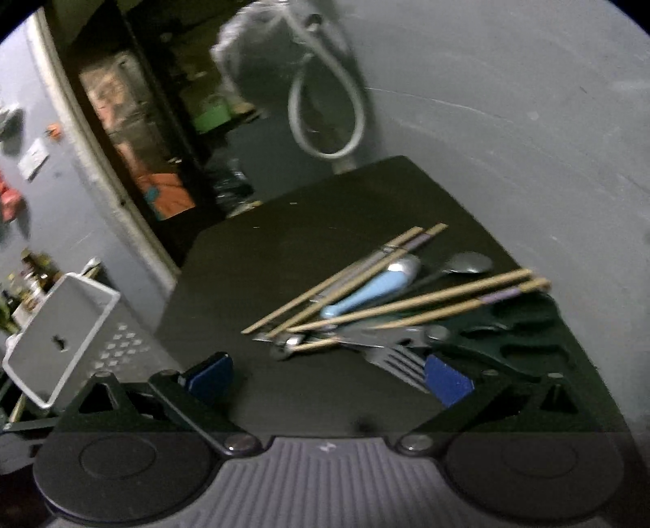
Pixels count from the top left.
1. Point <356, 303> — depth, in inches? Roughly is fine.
12 inches.
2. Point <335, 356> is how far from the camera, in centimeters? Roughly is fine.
28 centimeters.
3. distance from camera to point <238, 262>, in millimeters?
485 millimeters.
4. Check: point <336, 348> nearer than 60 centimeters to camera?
Yes.
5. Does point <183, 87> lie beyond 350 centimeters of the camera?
No.
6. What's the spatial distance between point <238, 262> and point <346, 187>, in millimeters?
242 millimeters.
